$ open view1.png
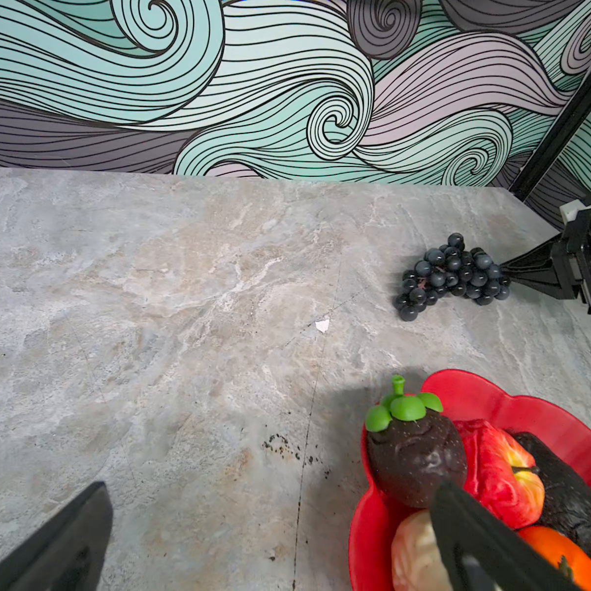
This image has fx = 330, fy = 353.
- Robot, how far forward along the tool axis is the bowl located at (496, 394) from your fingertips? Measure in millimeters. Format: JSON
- {"value_mm": 159}
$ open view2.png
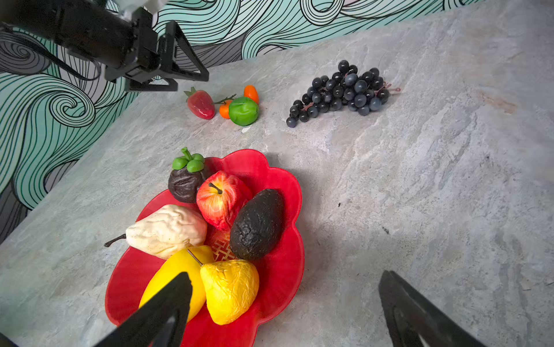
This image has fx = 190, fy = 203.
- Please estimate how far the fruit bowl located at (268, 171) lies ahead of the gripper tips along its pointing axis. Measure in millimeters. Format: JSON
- {"value_mm": 174}
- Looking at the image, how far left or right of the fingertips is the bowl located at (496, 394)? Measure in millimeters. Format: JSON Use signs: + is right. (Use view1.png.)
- {"right_mm": 197}
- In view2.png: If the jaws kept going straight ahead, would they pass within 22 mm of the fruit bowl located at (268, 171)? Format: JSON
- {"value": false}
